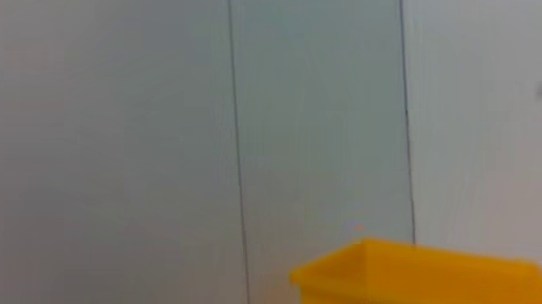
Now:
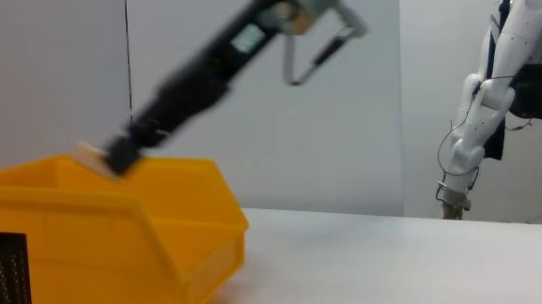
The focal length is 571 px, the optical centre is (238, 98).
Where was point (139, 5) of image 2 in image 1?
[423, 43]
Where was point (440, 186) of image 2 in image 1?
out of view
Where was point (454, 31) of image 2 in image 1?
out of view
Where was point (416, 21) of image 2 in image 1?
out of view
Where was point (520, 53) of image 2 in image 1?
out of view
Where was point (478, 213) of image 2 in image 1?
out of view
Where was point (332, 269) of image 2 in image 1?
out of view
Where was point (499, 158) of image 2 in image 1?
out of view
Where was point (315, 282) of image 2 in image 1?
out of view
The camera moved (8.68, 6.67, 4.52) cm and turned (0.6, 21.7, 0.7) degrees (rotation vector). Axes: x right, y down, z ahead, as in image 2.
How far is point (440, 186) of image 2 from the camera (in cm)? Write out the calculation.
In image 1: out of view, so can't triangulate
Depth ≈ 192.2 cm
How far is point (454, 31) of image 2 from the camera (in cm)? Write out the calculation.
In image 1: out of view, so can't triangulate
Depth ≈ 239.5 cm
